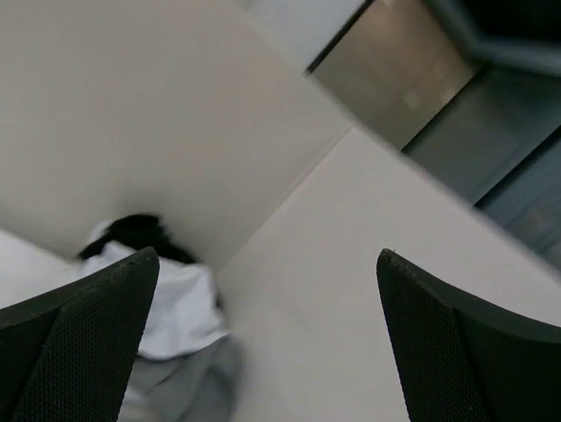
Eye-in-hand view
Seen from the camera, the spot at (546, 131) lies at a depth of 211 centimeters.
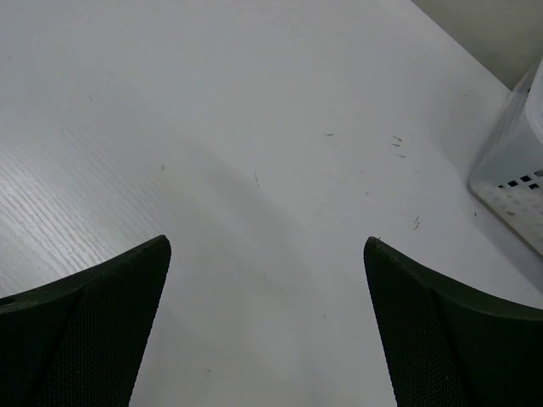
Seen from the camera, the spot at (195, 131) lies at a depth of 26 centimeters.
